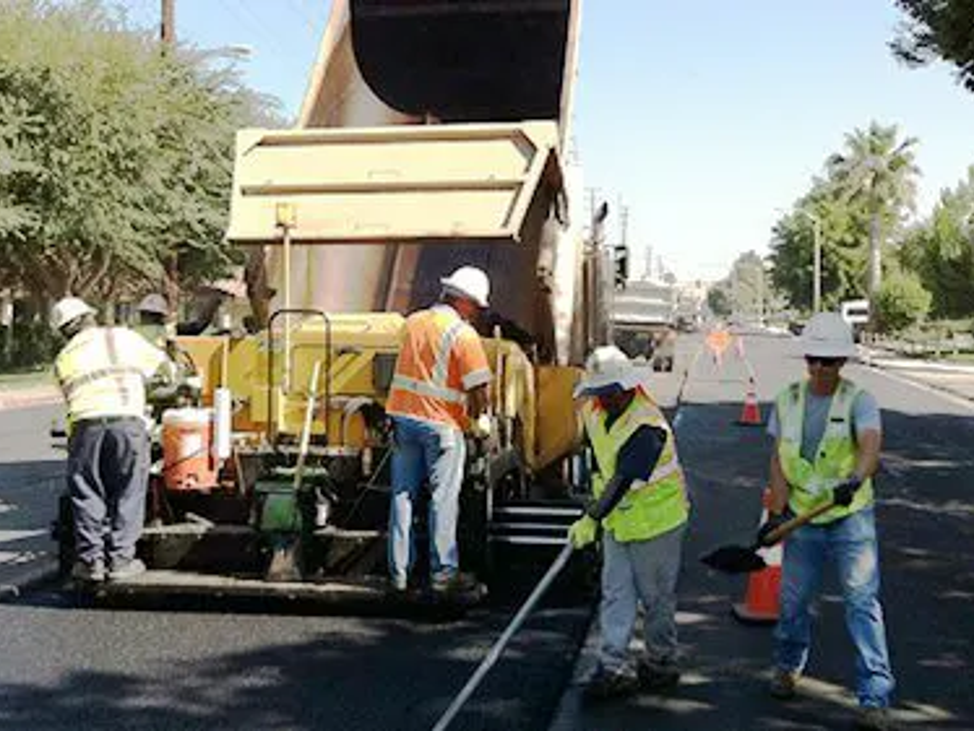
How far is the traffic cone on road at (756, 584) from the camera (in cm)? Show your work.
Edges: (765, 548), (760, 623)
Real size ~ 38.1 cm
Size in pixels = sqrt((765 - 760)**2 + (623 - 548)**2) = 75 px
Focal length ~ 1410 px
Distance = focal length * real size / size in pixels = 1410 * 38.1 / 75 = 716.3 cm
